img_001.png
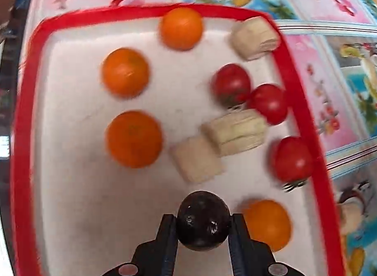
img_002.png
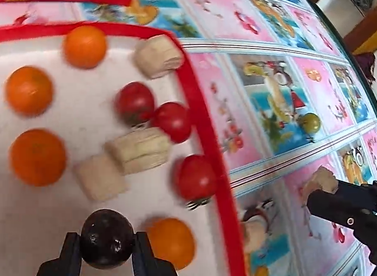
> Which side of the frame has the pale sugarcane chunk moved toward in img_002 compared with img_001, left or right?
left
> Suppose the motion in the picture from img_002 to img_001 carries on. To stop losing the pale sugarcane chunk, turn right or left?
right
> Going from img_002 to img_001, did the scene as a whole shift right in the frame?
yes
